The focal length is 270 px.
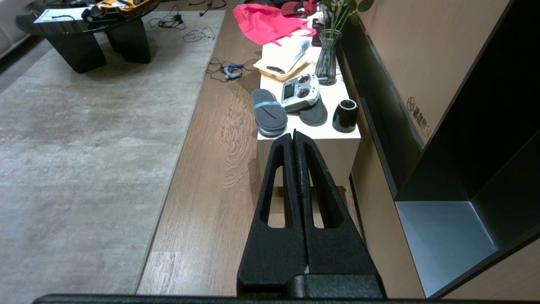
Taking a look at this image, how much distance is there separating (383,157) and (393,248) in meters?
0.306

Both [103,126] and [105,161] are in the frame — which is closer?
[105,161]

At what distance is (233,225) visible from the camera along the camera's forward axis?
119.5 cm

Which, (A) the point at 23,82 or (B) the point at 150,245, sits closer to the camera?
(B) the point at 150,245

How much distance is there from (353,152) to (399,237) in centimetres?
35.7

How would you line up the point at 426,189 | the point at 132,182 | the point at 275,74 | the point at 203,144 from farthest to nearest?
the point at 203,144 → the point at 132,182 → the point at 275,74 → the point at 426,189

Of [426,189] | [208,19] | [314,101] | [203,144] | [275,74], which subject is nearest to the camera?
[426,189]

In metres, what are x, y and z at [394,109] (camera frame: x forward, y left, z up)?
(0.914, -0.424, 0.136)

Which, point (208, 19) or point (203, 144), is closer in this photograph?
point (203, 144)

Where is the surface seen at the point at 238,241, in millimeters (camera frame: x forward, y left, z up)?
(1145, 127, -391)

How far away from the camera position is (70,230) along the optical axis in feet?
3.913

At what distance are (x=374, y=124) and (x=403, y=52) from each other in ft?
0.968

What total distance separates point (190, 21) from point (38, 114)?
156.4 centimetres

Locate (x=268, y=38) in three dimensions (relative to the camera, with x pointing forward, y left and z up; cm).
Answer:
(154.1, 0.3, 62.9)

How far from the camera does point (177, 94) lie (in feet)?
6.112

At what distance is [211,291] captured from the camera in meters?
1.017

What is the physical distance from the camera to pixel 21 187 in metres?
1.355

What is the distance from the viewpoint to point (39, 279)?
1053 millimetres

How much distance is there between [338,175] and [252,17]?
1.085m

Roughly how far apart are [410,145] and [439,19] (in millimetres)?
342

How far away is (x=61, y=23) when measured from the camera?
168.4 centimetres

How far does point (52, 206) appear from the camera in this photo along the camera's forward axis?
50.34 inches

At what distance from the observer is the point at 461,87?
1.972 ft
